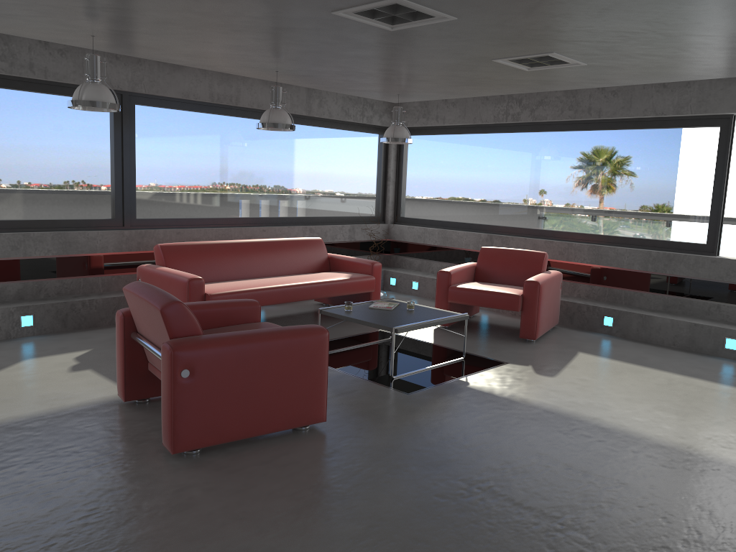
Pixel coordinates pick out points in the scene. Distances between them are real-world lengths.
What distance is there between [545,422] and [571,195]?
4388 millimetres

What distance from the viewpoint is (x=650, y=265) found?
7.25 metres

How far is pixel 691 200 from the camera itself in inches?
279

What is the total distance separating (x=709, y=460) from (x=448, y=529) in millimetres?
1945

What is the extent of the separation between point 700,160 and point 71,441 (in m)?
6.66

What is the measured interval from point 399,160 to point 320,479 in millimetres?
7166

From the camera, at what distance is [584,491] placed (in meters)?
3.42

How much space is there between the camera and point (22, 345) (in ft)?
19.0

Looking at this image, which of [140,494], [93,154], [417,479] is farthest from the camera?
[93,154]

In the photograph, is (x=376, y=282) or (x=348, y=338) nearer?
(x=348, y=338)

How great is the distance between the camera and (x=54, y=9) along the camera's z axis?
4.22 meters

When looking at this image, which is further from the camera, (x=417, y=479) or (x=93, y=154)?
(x=93, y=154)

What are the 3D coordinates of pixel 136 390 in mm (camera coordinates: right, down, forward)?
(-1597, 790, 4390)

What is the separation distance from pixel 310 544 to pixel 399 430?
4.68 ft

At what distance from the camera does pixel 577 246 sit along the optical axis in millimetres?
7852

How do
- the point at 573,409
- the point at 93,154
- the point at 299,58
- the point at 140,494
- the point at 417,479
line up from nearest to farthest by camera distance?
the point at 140,494
the point at 417,479
the point at 573,409
the point at 299,58
the point at 93,154

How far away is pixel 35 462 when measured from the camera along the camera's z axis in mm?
3493

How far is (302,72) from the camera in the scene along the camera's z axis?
6.26 m

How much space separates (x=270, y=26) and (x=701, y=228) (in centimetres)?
521

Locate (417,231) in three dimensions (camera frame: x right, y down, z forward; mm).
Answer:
(754, -678, 9619)

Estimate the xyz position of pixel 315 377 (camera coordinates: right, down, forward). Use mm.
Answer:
(-330, 644, 4038)

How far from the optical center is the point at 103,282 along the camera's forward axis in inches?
272

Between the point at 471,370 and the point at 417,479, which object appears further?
the point at 471,370
